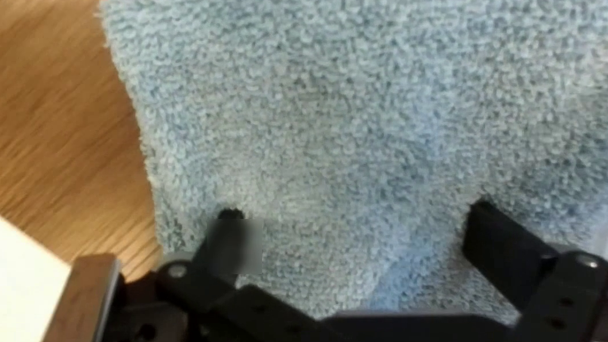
For this photo, is the surface at column 431, row 292 or the surface at column 218, row 96 closer to the camera?
surface at column 218, row 96
i need the depth for the surface at column 280, row 285
Give it in cm. Round it. Number only.
16
Which has the larger distance to the camera, the surface at column 445, row 337 or the surface at column 184, row 189?
surface at column 184, row 189
Is distance camera to the surface at column 472, row 162 smaller than 9 cm?
No
Estimate the distance that separates the surface at column 184, row 189 and the surface at column 218, row 96. Give it in cm. Round it. Number only.
3
What distance is the surface at column 93, row 184 from the camera at in cm? Round it. Number only.
15
